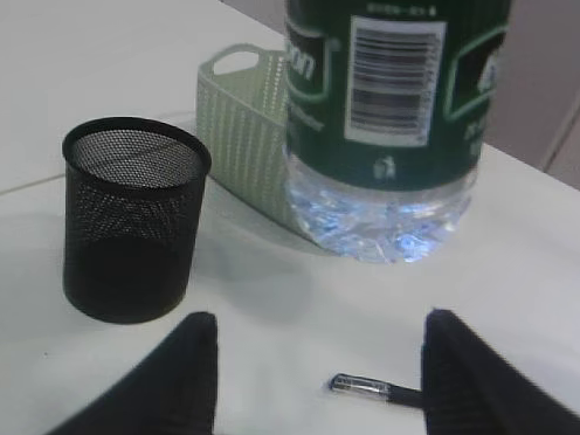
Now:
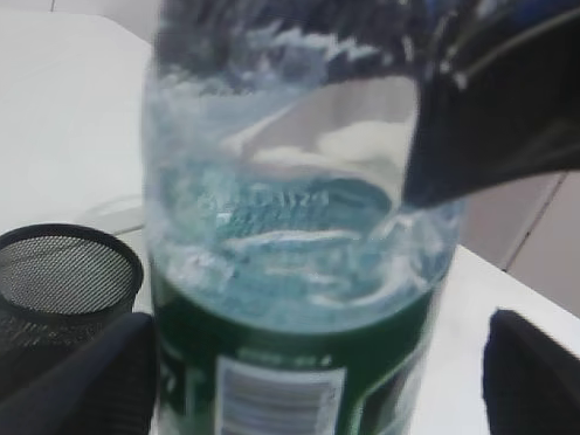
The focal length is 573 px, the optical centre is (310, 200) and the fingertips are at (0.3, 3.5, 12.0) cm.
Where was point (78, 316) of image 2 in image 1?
[155, 190]
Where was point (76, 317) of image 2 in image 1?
[153, 191]
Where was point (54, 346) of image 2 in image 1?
[134, 238]
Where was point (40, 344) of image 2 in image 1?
[120, 233]
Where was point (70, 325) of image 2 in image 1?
[150, 199]
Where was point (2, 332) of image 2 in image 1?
[85, 205]
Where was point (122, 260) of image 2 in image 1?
[189, 150]
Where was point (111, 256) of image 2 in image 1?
[178, 147]
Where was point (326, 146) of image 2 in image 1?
out of view
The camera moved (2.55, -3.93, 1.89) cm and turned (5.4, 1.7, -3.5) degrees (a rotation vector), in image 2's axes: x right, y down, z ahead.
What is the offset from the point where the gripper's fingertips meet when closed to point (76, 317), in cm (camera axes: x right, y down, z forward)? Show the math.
Same point in image 1: (153, 191)
Lens distortion: small
Without the rotation = (153, 191) rotated by (-5.4, -1.7, 3.5) degrees = (133, 235)
Parallax in y = 235 − 317 = -82 px
Pixels from centre = 235 − 200 = 35 px
Depth = (focal length × move down − pixels from centre × move ahead) / parallax = (573 × (-3.93) − 35 × 1.89) / (-82) = (-2251.89 − 66.15) / (-82) = -2318.04 / (-82) = 28.3 cm
Right of the camera = (x − centre x) × depth / focal length = (76 − 310) × 28.3 / 573 = -11.6 cm
Down from the camera = (y − centre y) × depth / focal length = (317 − 200) × 28.3 / 573 = 5.8 cm
Offset = (right, down, depth) − fingertips = (-11.6, 5.8, 28.3) − (0.3, 3.5, 12.0) = (-11.9, 2.3, 16.3) cm
Would closing now pinch that exact spot? no
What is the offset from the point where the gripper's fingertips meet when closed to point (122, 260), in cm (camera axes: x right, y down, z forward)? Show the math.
Same point in image 1: (189, 150)
Lens distortion: small
Without the rotation = (189, 150) rotated by (-5.4, -1.7, 3.5) degrees = (173, 196)
Parallax in y = 196 − 260 = -64 px
Pixels from centre = 196 − 200 = -4 px
Depth = (focal length × move down − pixels from centre × move ahead) / parallax = (573 × (-3.93) − (-4) × 1.89) / (-64) = (-2251.89 − (-7.56)) / (-64) = -2244.33 / (-64) = 35.1 cm
Right of the camera = (x − centre x) × depth / focal length = (122 − 310) × 35.1 / 573 = -11.5 cm
Down from the camera = (y − centre y) × depth / focal length = (260 − 200) × 35.1 / 573 = 3.7 cm
Offset = (right, down, depth) − fingertips = (-11.5, 3.7, 35.1) − (0.3, 3.5, 12.0) = (-11.8, 0.2, 23.1) cm
Would closing now pinch that exact spot? no
